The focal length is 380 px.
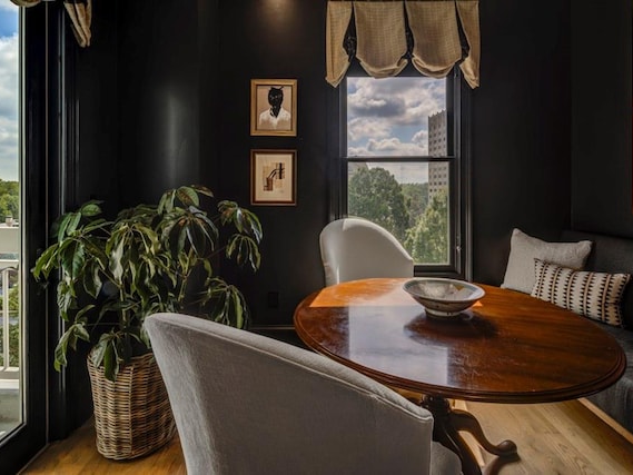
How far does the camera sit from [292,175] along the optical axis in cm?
280

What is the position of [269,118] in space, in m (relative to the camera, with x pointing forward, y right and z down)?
(2.78, -0.34, -0.86)

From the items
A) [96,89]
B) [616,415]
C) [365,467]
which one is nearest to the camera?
[365,467]

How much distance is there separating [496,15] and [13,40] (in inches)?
117

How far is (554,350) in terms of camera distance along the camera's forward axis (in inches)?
40.5

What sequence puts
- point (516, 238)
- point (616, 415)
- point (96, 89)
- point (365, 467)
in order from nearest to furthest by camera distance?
point (365, 467), point (616, 415), point (96, 89), point (516, 238)

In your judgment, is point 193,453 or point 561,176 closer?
point 193,453

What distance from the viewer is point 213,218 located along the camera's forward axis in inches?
99.5

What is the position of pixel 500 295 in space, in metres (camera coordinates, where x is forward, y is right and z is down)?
(1.64, 0.78, 0.25)

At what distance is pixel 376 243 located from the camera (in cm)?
240

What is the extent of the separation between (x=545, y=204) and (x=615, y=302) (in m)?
1.00

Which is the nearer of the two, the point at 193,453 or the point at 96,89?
the point at 193,453

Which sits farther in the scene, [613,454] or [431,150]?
[431,150]

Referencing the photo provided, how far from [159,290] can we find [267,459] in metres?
1.07

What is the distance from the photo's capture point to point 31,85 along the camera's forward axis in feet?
5.39

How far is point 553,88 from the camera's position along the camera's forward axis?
285 cm

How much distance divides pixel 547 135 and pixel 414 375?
2699mm

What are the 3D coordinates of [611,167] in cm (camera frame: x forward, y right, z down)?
(256, 195, -46)

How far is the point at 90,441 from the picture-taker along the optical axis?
175 centimetres

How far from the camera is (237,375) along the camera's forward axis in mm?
601

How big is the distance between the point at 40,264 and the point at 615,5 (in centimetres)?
351

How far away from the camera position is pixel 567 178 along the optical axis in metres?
2.88

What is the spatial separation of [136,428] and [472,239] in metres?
2.43
